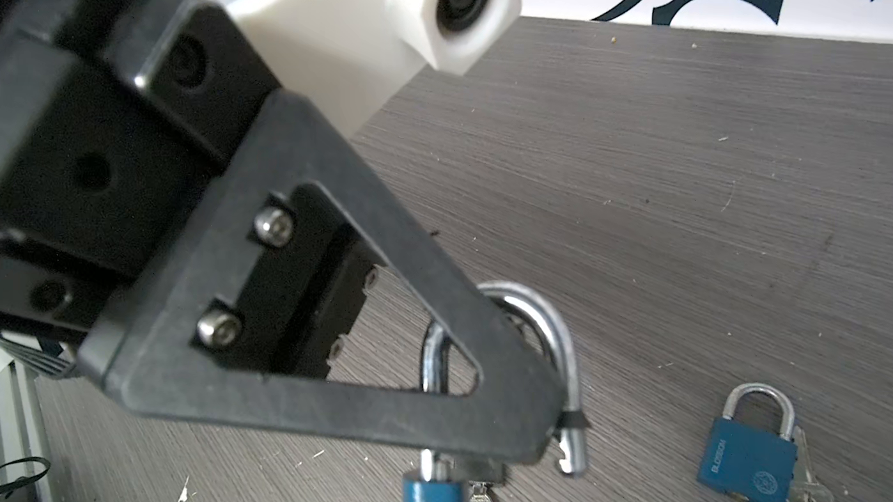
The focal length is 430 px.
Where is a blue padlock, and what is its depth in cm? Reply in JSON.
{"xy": [750, 458], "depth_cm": 22.0}
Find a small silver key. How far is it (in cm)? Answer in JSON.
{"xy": [810, 498], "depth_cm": 21.3}
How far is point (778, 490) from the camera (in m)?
0.211
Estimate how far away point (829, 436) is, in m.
0.225
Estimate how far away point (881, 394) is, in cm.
22.6
